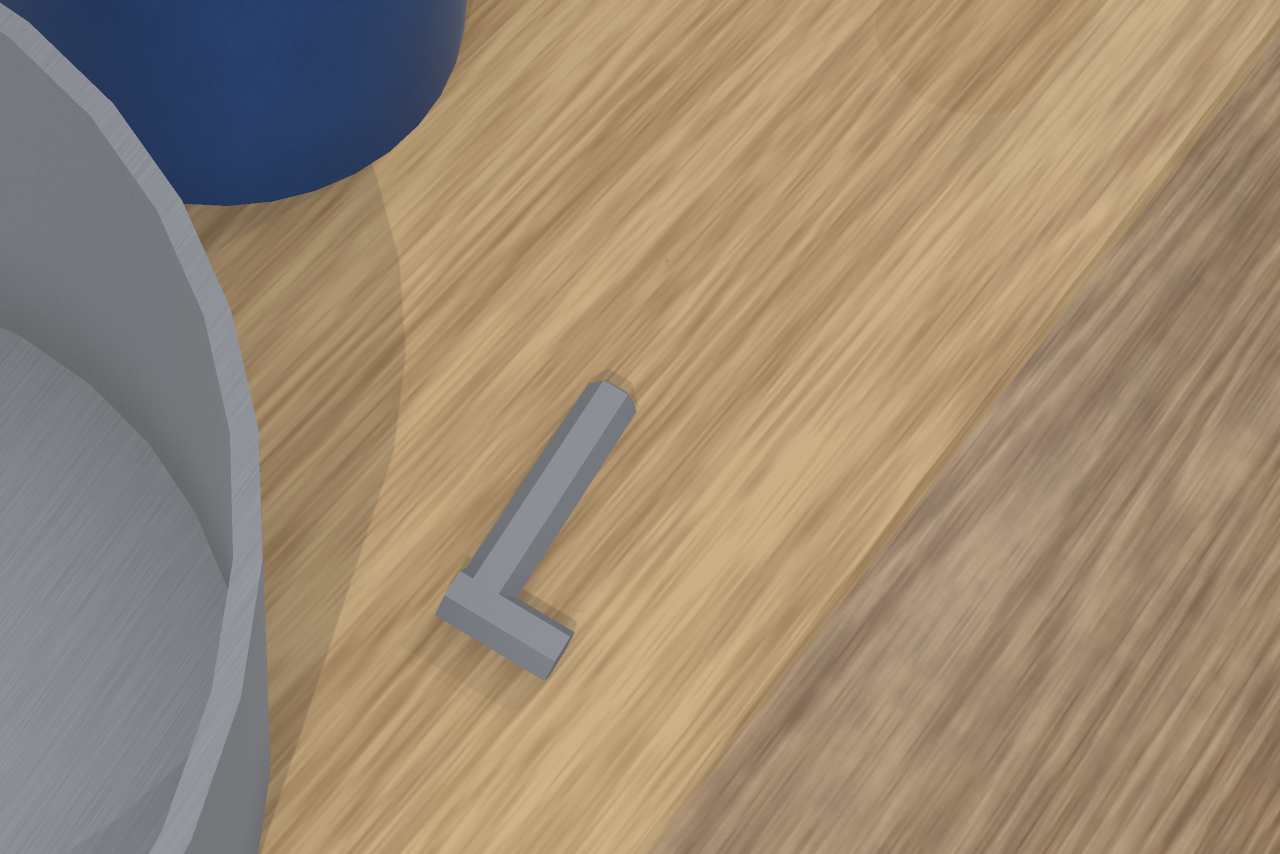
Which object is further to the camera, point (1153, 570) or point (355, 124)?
point (1153, 570)

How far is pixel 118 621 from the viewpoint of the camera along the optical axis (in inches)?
10.97

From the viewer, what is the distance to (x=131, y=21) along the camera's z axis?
26.7 cm

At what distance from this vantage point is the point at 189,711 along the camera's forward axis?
27.5 centimetres

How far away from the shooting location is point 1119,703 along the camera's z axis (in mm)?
1285

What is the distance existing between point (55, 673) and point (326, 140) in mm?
97

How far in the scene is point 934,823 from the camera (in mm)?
1231

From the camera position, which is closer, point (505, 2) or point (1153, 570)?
point (505, 2)

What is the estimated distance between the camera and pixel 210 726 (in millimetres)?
184

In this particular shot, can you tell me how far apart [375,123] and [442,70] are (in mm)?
19

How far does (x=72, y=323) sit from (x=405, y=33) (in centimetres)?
7.0

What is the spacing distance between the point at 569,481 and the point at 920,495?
0.203 ft

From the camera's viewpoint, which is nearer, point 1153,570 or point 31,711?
point 31,711

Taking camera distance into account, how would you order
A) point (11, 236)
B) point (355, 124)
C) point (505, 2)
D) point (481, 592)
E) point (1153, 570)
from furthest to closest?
point (1153, 570), point (505, 2), point (355, 124), point (481, 592), point (11, 236)

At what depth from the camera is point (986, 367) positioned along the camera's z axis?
0.323m

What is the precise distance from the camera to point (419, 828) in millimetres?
277

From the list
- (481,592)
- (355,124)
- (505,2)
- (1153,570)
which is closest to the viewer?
(481,592)

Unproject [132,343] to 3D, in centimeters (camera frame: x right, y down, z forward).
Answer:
(-7.1, -1.2, 25.9)

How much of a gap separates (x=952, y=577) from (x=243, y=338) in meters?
1.048

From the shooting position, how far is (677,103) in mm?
336

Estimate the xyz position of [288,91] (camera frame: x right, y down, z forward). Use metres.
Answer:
(-0.055, -0.053, 0.288)

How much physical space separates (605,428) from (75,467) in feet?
0.274

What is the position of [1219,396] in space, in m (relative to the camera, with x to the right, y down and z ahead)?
(0.440, -0.023, 1.398)
